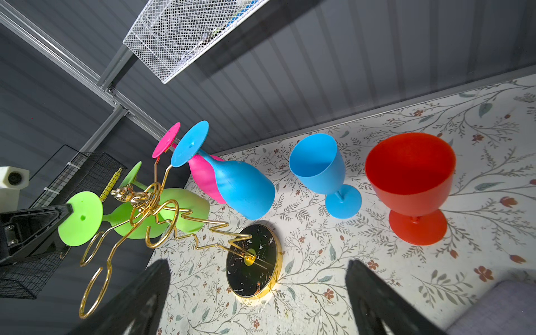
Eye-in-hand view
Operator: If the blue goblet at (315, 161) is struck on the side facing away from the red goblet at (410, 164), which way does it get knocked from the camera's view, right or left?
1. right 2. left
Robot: 1
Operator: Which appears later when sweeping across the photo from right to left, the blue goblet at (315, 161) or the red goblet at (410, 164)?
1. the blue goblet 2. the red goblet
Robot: 1
